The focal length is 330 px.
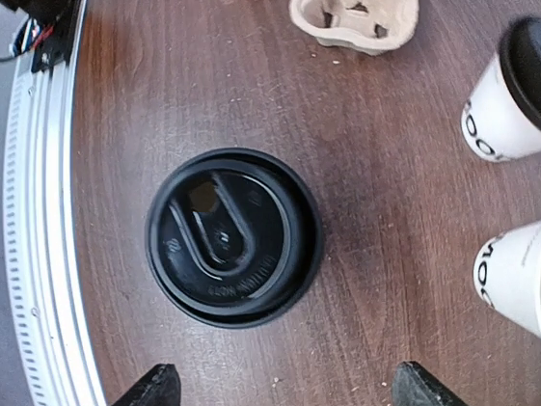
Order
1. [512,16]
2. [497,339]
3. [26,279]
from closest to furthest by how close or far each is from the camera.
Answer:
1. [497,339]
2. [512,16]
3. [26,279]

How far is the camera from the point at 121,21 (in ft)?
1.070

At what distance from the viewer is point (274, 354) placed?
248mm

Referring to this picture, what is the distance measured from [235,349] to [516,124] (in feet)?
0.877

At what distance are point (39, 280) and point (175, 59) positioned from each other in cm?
28.1

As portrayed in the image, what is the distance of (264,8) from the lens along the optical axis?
29.4 cm

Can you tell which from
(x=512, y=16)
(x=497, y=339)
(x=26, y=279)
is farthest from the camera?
(x=26, y=279)

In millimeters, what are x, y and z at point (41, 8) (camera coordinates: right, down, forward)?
(-300, -255, 303)

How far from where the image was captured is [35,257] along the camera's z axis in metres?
0.301

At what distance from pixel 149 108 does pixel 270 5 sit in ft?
0.527

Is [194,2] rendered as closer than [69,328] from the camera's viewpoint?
No

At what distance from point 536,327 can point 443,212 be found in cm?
12.9

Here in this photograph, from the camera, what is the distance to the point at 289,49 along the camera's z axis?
28.2cm

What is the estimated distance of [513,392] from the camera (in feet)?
0.673

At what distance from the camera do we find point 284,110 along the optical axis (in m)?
0.275

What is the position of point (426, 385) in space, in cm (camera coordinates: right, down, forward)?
(4.2, 4.9, 7.1)

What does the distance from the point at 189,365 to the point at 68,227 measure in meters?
0.187

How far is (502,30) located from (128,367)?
1.676 ft

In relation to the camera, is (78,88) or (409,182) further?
(78,88)

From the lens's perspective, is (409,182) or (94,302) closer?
(409,182)

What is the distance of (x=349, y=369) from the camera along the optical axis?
9.32 inches

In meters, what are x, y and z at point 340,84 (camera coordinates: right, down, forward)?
(0.061, -0.104, 0.270)

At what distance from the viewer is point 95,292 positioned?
0.283m
